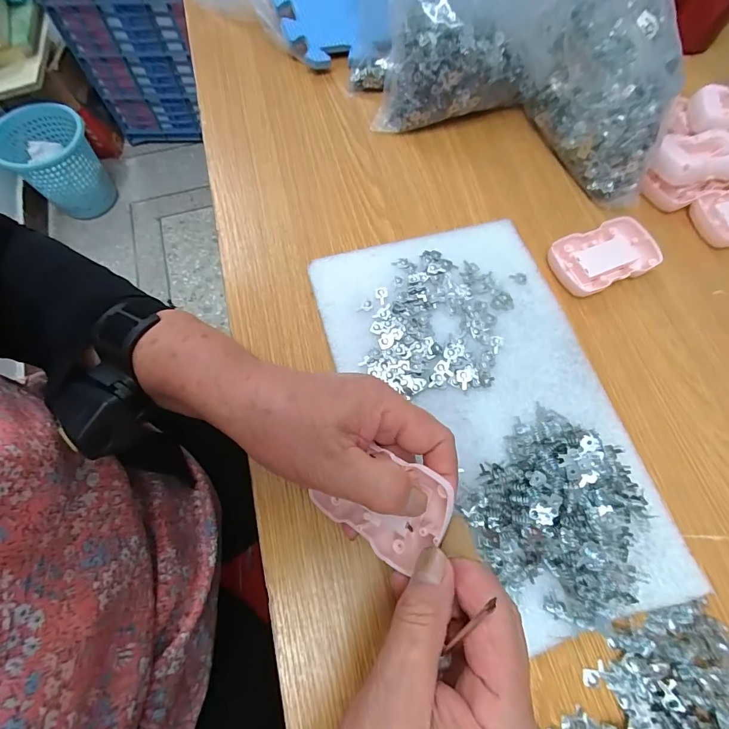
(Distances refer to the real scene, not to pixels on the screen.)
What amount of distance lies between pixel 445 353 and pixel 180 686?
0.312 m

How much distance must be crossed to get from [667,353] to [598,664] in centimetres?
23.3

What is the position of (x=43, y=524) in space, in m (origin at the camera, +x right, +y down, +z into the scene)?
(-0.169, 0.084, 0.202)

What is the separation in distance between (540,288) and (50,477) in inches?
14.23

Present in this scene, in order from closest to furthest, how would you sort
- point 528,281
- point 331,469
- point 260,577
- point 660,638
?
point 331,469 → point 660,638 → point 528,281 → point 260,577

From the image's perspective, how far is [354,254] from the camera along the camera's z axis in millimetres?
326

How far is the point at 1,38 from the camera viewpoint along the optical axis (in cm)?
118.0

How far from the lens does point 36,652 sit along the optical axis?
0.185m

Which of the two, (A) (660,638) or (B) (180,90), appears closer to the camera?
(A) (660,638)

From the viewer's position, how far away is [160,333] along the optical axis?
0.223 meters

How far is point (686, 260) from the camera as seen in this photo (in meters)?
0.348

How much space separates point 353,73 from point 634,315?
381 millimetres

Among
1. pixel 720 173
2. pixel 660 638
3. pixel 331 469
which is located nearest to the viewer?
pixel 331 469

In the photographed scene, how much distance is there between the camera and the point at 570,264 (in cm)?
32.6

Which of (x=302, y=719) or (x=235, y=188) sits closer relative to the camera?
(x=302, y=719)

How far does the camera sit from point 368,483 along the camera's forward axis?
17.9 cm

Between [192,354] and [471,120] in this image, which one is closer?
[192,354]

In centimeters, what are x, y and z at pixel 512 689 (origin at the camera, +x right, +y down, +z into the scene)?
(5.6, 12.4, 14.6)

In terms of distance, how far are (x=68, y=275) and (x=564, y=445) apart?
0.356m

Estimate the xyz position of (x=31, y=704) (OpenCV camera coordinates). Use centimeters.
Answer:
(-14.9, 15.2, 17.1)

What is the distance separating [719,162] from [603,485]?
326 millimetres

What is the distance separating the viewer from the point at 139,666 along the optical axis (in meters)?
0.242

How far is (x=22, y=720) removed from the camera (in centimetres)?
16.6
